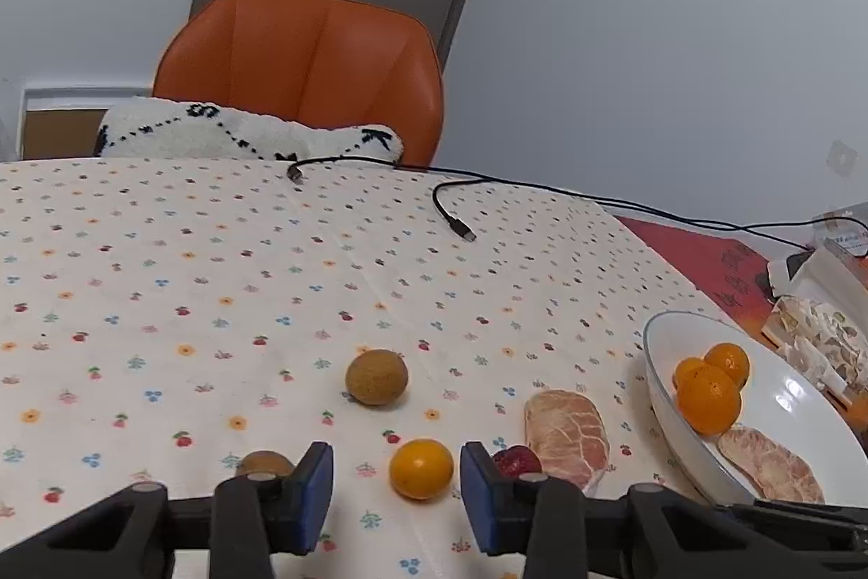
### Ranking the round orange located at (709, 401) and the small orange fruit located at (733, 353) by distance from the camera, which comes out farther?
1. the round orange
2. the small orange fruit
2

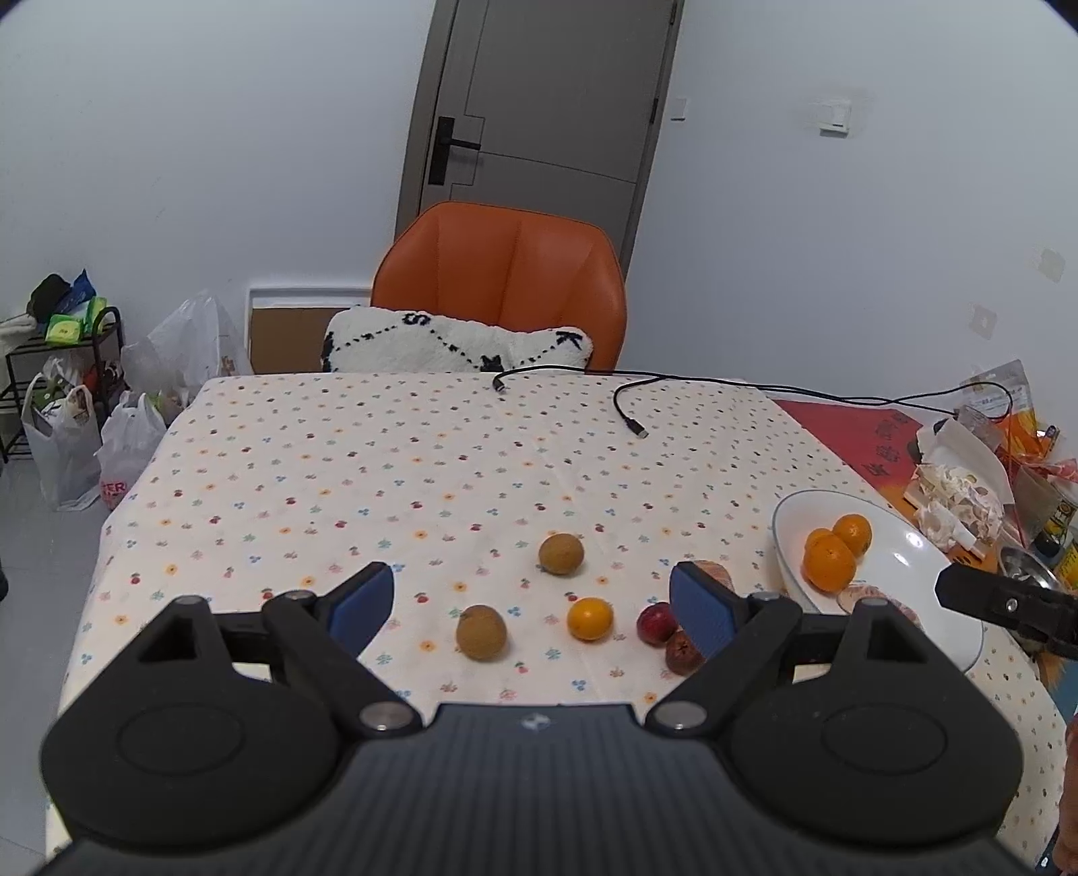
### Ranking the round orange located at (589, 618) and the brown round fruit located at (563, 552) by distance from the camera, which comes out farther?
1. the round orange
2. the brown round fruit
2

